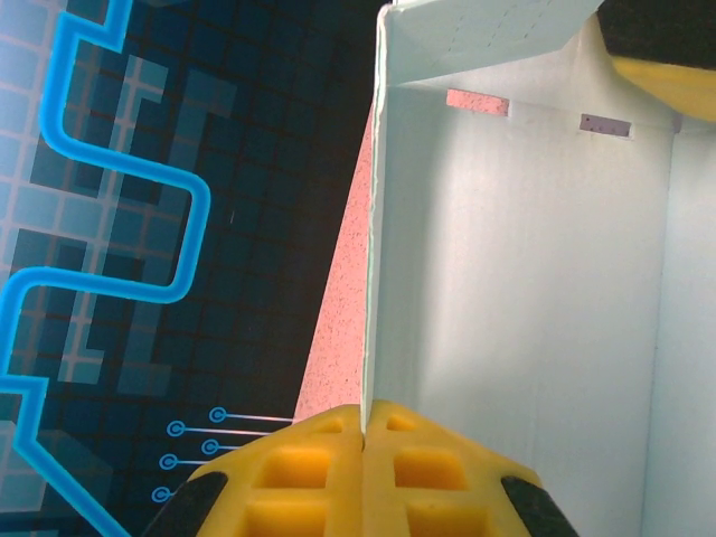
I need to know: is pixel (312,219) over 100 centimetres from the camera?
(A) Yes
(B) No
B
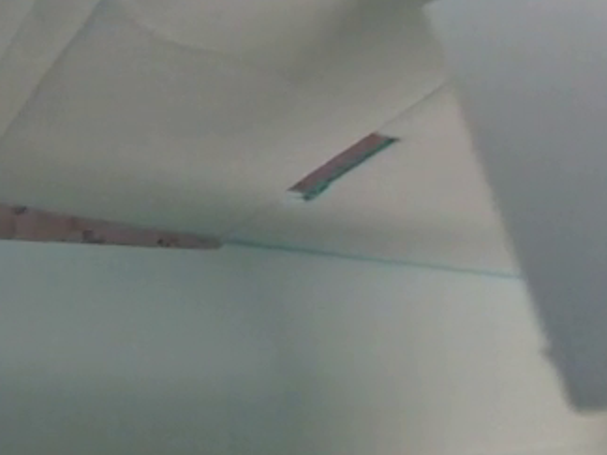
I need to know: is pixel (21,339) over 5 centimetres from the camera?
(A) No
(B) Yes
B
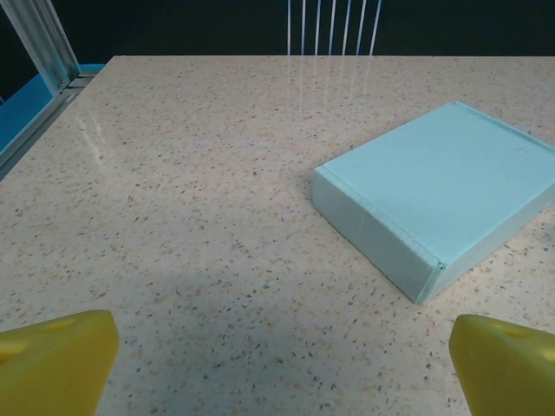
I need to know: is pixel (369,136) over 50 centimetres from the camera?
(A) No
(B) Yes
A
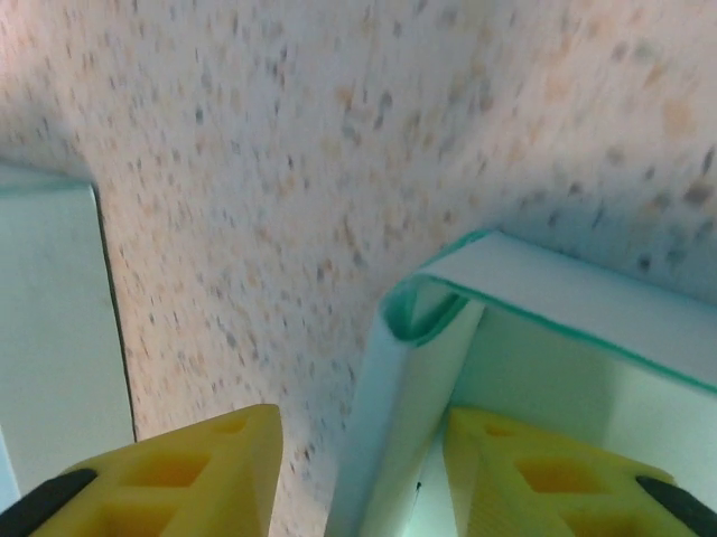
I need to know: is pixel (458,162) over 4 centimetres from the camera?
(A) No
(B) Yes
B
